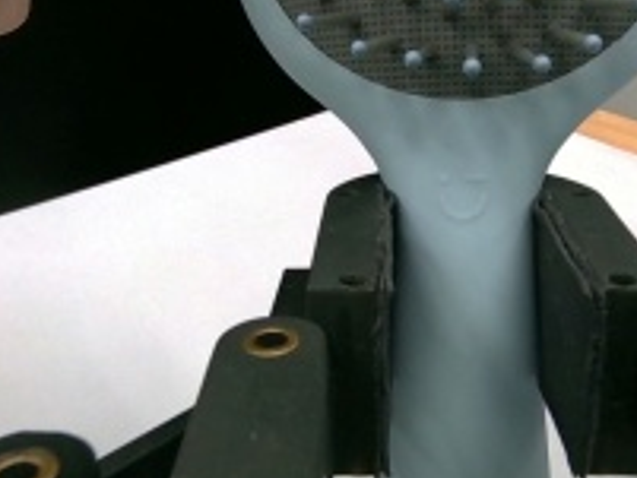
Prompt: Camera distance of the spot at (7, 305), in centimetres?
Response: About 37.6 cm from the camera.

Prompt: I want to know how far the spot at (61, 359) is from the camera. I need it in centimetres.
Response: Close to 33.5 cm.

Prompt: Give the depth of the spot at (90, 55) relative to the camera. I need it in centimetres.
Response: 98.0 cm.

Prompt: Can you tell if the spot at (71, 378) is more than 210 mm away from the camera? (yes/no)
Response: yes

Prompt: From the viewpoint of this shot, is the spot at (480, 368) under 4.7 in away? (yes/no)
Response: yes

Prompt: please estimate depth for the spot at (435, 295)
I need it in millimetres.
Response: Maybe 81 mm.

